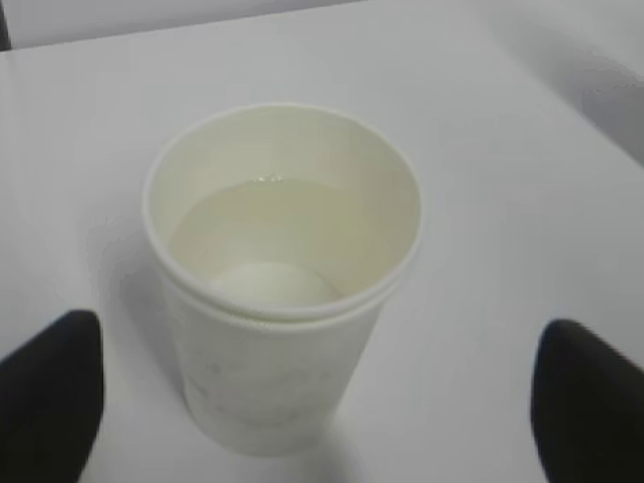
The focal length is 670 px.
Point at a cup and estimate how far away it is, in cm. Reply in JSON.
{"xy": [281, 209], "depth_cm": 21.3}
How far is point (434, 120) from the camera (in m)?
0.342
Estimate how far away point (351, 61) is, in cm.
37.7
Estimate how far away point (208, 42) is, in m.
0.376
